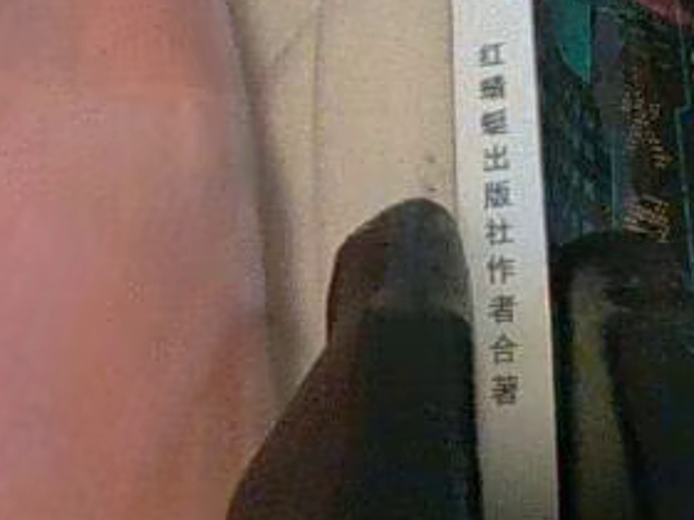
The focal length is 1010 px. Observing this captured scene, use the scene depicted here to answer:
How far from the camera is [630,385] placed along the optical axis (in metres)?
0.068

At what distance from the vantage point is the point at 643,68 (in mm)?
128

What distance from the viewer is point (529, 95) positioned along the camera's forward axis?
9.3 centimetres

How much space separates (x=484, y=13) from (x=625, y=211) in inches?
1.46

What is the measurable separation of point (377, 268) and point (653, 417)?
2.5 centimetres

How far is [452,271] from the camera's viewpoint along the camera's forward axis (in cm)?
8.1

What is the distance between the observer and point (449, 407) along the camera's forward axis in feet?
0.222

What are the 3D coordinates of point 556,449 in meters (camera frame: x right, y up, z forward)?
(0.017, -0.015, 0.081)

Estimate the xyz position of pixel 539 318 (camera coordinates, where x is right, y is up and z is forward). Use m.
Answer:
(0.016, -0.005, 0.084)

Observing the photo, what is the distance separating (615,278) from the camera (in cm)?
7.9

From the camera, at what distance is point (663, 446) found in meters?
0.065

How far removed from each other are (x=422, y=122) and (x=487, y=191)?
4.7cm

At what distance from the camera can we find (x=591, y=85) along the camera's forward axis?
11.8cm

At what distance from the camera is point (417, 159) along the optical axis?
0.134m

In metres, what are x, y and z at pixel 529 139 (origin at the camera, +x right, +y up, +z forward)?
(0.017, 0.011, 0.091)

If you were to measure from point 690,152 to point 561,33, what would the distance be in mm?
30
